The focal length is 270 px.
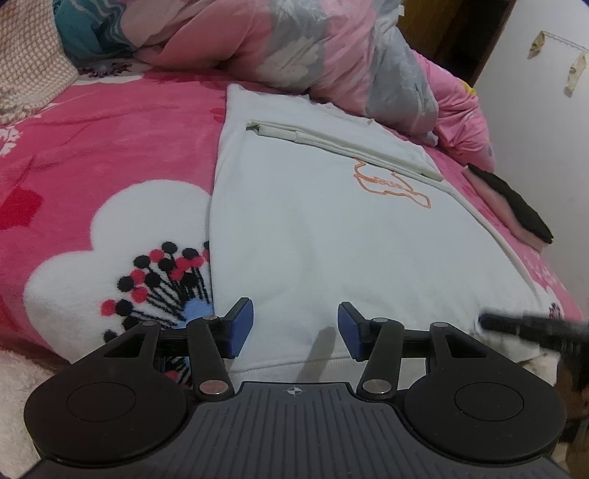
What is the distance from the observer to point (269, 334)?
0.145 meters

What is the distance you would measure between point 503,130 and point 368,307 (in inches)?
73.87

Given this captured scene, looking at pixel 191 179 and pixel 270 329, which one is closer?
pixel 270 329

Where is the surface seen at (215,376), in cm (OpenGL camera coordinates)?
(-2.1, -3.6, -6.4)

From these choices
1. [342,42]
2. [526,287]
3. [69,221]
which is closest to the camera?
[69,221]

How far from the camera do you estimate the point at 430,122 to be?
25.71 inches

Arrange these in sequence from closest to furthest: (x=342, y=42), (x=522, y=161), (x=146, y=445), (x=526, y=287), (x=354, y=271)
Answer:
(x=146, y=445), (x=354, y=271), (x=526, y=287), (x=342, y=42), (x=522, y=161)

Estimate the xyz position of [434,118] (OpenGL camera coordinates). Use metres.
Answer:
(0.386, 0.337, -0.642)

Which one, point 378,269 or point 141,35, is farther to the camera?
point 141,35

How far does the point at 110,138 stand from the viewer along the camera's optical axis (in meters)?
0.210

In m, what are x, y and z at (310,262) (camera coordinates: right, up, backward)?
(0.011, -0.016, -0.196)

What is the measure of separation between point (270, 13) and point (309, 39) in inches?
4.04

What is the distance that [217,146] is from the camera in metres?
0.269

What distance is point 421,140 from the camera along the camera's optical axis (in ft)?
2.446

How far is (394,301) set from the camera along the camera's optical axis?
196 millimetres

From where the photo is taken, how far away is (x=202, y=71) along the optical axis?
475 mm

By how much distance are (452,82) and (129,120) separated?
90.2cm

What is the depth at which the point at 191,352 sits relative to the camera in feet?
0.240

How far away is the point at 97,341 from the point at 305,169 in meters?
0.260

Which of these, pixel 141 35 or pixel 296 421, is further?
pixel 141 35

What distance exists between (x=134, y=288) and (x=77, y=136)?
0.621 ft

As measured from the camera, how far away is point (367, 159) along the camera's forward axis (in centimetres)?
39.9

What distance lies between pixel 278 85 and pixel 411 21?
6.943 ft
